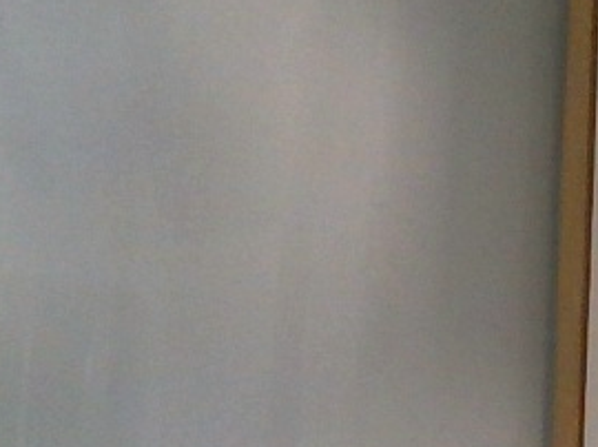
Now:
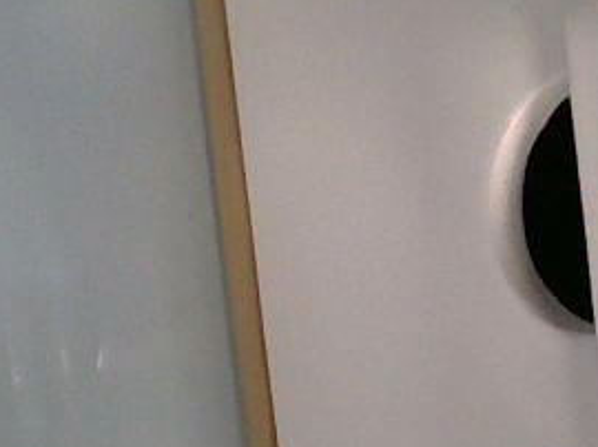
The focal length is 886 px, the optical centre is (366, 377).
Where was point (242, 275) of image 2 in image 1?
[577, 331]
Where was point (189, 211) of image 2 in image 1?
[547, 280]
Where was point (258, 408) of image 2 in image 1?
[573, 427]
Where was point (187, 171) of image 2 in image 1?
[550, 252]
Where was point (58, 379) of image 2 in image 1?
[457, 381]
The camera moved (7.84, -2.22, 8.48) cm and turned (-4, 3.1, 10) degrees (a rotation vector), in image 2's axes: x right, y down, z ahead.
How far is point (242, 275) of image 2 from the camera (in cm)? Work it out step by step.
In image 1: (577, 331)
Lens distortion: small
Without the rotation = (577, 331) rotated by (4, -3.1, -10) degrees = (512, 238)
Disparity in x = 512 - 242 = 270 px
Pixels from centre = 512 - 366 = 146 px
Depth = (focal length · move right - pixels from centre · move ahead) / disparity = (886 · 7.84 - 146 · 8.48) / 270 = (6946.24 - 1238.08) / 270 = 5708.16 / 270 = 21.1 cm
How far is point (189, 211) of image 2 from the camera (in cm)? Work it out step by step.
In image 1: (547, 280)
Lens distortion: small
Without the rotation = (547, 280) rotated by (4, -3.1, -10) degrees = (475, 192)
Disparity in x = 475 - 189 = 286 px
Pixels from centre = 475 - 366 = 109 px
Depth = (focal length · move right - pixels from centre · move ahead) / disparity = (886 · 7.84 - 109 · 8.48) / 286 = (6946.24 - 924.32) / 286 = 6021.92 / 286 = 21.1 cm
